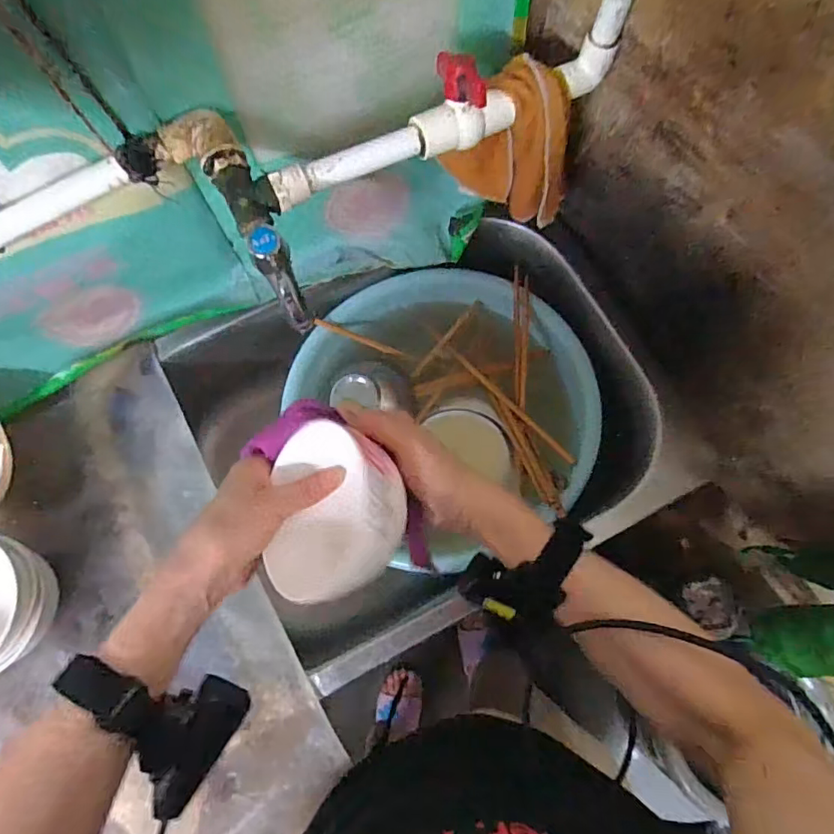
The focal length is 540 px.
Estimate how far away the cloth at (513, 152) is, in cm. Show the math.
Edges: (522, 53), (522, 223)
True size ≈ 14.7 cm
Size in the image = 223 − 53 = 170 px
Depth = focal length × true size ÷ size in the image = 540 × 14.7 ÷ 170 = 46.7 cm
